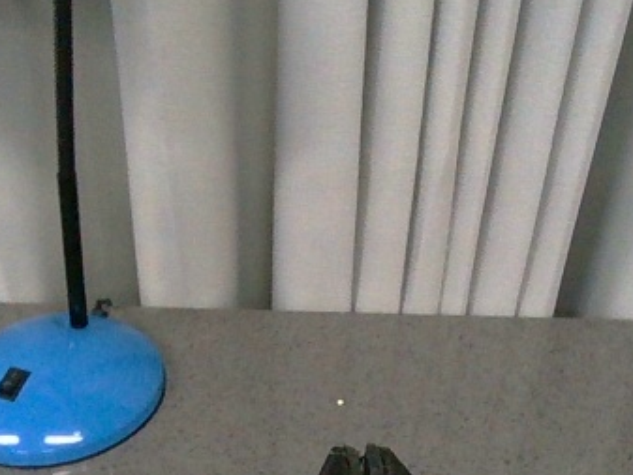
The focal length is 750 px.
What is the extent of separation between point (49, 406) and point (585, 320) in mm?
391

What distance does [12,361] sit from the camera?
0.46 meters

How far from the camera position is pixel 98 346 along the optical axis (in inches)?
18.75

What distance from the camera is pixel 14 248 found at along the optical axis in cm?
54.6

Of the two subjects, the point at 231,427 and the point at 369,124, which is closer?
the point at 231,427

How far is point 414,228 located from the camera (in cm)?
53.6

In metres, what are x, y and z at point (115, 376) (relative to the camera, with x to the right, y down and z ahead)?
(-0.126, 0.087, 0.458)

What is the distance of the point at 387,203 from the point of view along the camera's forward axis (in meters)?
0.52

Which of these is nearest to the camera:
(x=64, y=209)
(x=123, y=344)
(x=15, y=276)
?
(x=64, y=209)

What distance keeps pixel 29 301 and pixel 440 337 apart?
31.6 centimetres

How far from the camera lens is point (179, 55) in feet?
1.54

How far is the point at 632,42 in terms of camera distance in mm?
505

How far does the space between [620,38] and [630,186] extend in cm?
12.4

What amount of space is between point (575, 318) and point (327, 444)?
24.1cm

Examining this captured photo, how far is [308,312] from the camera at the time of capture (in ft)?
1.86

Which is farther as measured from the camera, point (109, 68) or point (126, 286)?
point (126, 286)

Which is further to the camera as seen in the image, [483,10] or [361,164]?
[361,164]

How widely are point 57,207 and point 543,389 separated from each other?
366 millimetres

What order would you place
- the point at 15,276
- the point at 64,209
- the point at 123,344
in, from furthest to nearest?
the point at 15,276, the point at 123,344, the point at 64,209

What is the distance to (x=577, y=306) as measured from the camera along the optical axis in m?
0.61

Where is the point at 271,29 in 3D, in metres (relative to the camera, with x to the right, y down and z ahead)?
(-0.030, -0.137, 0.505)

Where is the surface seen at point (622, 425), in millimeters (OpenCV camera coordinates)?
(191, 118, 467)

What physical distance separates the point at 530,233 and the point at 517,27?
0.481 feet
